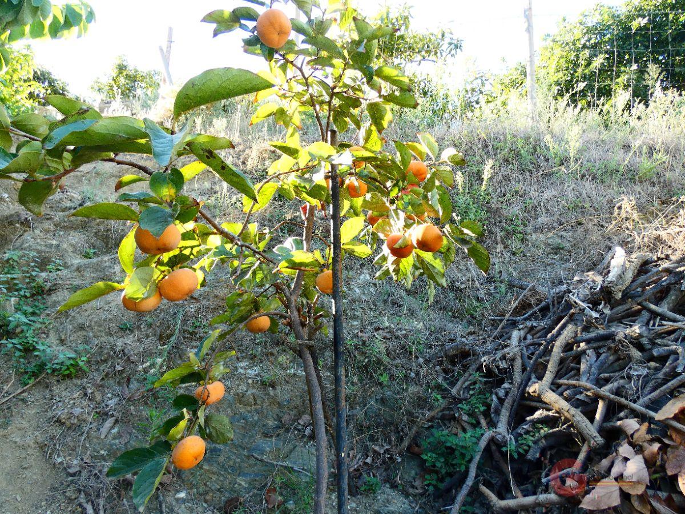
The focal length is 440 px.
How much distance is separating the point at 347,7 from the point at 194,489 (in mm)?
2064

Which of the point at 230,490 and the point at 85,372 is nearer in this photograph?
the point at 230,490

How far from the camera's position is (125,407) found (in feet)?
7.69

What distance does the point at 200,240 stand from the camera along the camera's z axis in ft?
3.72

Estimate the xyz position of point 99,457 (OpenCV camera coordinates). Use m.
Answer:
(-1.19, 0.98, 2.14)

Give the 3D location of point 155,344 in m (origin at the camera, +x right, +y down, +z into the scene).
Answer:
(-1.14, 0.53, 2.67)

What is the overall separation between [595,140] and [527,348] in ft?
11.7

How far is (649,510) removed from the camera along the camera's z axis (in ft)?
4.54

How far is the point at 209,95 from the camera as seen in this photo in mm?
731

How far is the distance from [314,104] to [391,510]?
1769 mm

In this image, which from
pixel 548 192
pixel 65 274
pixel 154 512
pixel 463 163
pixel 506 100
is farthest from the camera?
pixel 506 100

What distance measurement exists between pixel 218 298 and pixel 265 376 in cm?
69

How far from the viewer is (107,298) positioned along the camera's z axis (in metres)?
2.96

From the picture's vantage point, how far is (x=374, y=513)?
195 centimetres

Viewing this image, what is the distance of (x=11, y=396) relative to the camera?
236 centimetres

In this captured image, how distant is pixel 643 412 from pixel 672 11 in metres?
12.2

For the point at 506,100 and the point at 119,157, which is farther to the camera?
the point at 506,100

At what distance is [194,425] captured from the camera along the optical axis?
102 cm

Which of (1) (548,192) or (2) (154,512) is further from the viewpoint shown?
(1) (548,192)

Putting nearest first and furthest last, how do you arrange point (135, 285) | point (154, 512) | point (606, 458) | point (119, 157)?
point (135, 285) → point (606, 458) → point (154, 512) → point (119, 157)

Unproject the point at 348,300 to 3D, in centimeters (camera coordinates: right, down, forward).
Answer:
(4, 30, 305)

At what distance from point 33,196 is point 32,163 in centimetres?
8

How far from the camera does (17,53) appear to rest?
12.6 feet
